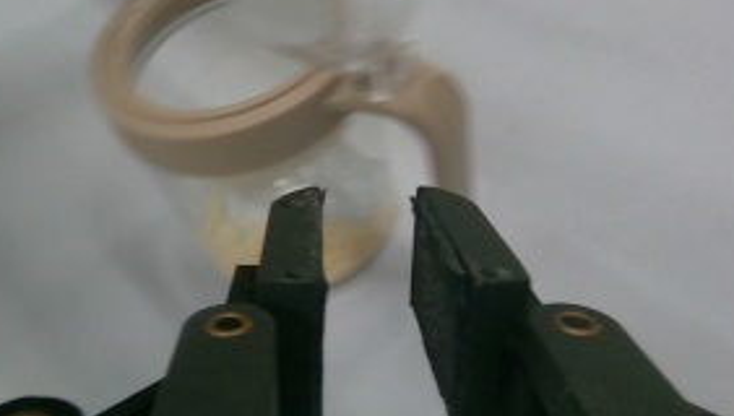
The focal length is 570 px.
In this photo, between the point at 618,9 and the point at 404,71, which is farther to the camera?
the point at 618,9

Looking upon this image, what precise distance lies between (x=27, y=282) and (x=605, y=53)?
0.267 metres

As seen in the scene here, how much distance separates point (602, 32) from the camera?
260 mm

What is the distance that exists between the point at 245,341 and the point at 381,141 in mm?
184

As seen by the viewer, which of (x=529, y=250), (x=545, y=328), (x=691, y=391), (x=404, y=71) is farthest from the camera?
(x=529, y=250)

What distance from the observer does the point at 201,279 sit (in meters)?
0.217

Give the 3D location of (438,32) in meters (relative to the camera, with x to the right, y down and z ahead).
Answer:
(0.034, -0.085, 0.277)

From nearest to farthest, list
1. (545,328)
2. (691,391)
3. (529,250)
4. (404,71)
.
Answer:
(545,328)
(404,71)
(691,391)
(529,250)

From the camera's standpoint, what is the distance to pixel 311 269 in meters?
0.076

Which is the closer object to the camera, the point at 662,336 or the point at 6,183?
the point at 662,336

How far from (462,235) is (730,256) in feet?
0.489

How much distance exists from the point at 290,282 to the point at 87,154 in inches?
9.20

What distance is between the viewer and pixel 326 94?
0.135 m

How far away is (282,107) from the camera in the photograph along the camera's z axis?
0.430ft

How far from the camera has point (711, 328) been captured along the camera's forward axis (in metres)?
0.181

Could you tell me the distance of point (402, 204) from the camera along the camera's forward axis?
0.736 ft

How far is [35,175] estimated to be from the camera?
264 millimetres

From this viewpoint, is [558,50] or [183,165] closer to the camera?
[183,165]

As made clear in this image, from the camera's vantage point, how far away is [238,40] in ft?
0.979

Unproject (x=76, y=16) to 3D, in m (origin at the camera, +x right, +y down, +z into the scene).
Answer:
(-0.179, -0.118, 0.334)

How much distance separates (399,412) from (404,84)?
104mm

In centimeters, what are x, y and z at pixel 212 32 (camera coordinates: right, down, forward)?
(-8.6, -9.7, 30.6)

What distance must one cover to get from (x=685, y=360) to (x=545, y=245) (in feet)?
0.177
